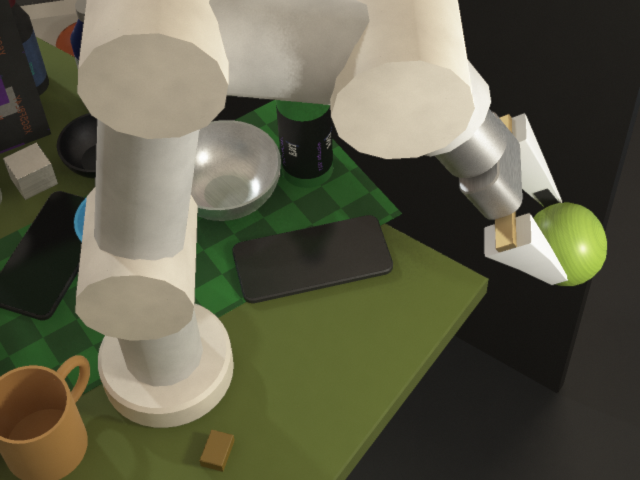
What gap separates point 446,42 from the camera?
2.535 feet

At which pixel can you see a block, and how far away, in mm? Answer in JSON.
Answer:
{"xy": [30, 171], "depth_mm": 1254}

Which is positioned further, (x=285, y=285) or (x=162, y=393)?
(x=285, y=285)

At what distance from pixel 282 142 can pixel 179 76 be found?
49.2cm

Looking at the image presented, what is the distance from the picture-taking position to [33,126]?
131.0 cm

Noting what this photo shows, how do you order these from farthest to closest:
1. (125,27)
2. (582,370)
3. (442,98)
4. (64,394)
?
(582,370) → (64,394) → (442,98) → (125,27)

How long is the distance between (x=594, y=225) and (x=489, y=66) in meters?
0.529

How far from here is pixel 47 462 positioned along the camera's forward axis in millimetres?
1042

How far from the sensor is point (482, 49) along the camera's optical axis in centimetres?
144.4

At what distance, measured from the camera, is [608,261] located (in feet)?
6.737

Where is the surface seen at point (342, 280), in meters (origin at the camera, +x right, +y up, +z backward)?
(0.023, -0.041, -1.188)

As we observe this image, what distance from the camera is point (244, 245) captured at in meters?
1.217

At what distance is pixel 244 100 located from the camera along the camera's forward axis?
186.2cm

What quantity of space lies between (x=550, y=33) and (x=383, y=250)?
0.356 meters

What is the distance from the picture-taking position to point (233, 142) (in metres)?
1.280

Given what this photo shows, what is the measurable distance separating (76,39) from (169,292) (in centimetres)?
43.8

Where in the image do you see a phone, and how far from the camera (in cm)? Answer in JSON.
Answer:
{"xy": [43, 260], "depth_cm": 121.4}

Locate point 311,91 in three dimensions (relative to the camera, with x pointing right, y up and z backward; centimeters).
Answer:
(-0.6, 10.1, -78.9)

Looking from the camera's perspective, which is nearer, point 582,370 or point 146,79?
point 146,79
